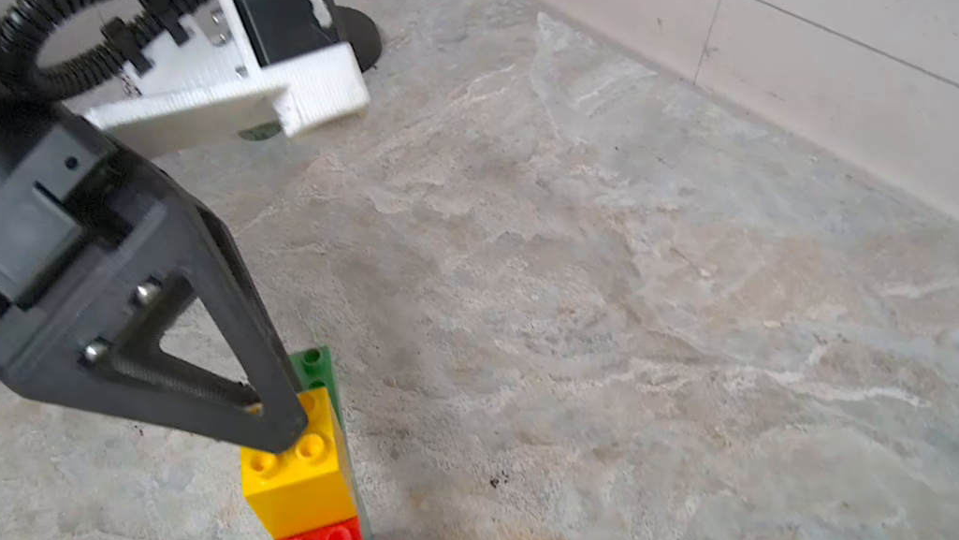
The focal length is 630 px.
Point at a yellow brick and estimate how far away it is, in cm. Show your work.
Location: (299, 485)
Endpoints: (242, 481), (342, 450)
Size in pixels = sqrt((342 - 242)^2 + (481 - 450)^2) = 105 px
Actual size ≈ 3.4 cm
Depth = focal length * actual size / size in pixels = 630 * 3.4 / 105 = 20.4 cm
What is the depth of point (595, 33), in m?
0.673
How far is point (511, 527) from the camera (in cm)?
34.0
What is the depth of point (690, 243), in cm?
46.9
